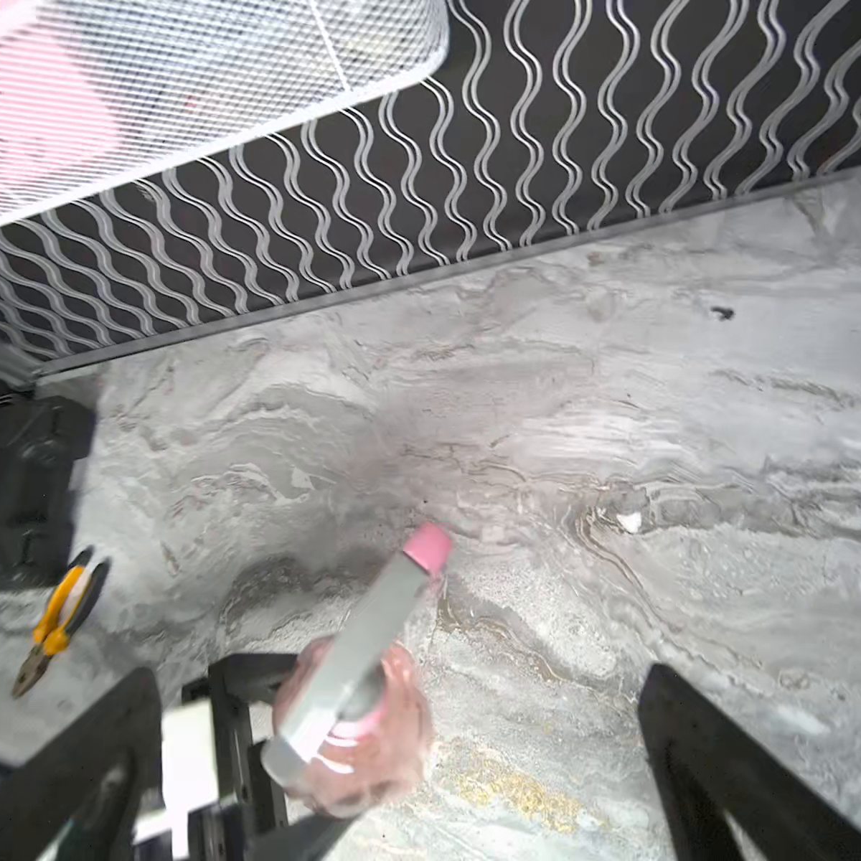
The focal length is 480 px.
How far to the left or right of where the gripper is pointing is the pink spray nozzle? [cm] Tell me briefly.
Roughly 0.8 cm to the right for the pink spray nozzle.
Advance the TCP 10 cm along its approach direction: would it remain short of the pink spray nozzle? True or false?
False.
